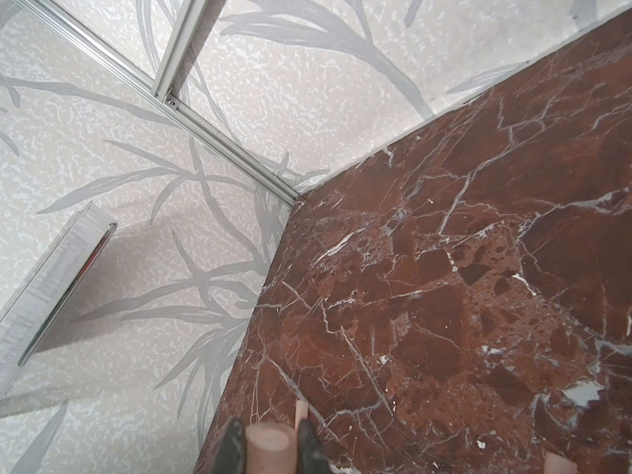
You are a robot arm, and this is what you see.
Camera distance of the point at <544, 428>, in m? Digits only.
0.263
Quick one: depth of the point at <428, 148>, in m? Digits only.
0.535
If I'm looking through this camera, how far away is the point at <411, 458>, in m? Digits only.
0.315
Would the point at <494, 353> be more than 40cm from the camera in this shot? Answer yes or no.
no
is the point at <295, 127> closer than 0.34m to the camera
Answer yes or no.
no
